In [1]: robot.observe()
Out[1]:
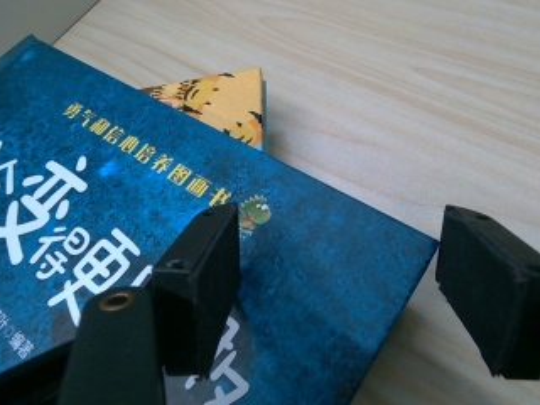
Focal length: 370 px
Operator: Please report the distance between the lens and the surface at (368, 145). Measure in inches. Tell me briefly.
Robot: About 6.3 inches.
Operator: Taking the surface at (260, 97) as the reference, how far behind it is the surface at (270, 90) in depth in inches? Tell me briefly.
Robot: Roughly 1.6 inches farther from the camera.
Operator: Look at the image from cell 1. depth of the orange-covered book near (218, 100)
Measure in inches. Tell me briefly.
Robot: Roughly 6.1 inches.
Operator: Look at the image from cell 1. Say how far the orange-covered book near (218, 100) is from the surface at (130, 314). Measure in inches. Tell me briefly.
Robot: Estimated: 4.4 inches.
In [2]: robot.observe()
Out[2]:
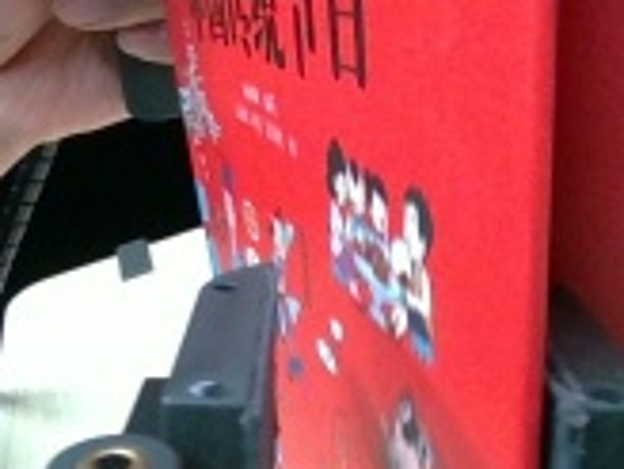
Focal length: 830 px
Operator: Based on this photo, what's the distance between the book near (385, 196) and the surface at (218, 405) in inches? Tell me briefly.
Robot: It comes to 1.3 inches.
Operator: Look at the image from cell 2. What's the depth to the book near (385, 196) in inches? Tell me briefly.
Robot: Around 3.7 inches.
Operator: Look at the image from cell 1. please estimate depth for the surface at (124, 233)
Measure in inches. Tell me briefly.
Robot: 4.6 inches or so.
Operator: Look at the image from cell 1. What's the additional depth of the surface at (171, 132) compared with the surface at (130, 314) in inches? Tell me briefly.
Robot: 2.9 inches more distance.
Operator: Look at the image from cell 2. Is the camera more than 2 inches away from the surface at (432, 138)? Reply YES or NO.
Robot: YES
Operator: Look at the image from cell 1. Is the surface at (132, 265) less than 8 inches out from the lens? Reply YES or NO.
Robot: YES
